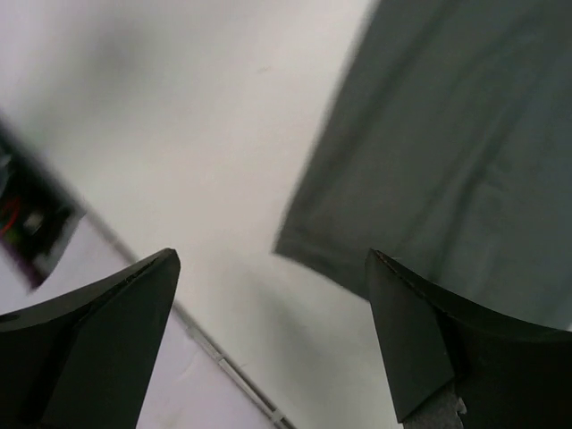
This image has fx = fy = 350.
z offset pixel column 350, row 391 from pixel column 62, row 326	18.0 cm
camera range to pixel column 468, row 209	22.3 cm
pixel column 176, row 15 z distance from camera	29.9 cm
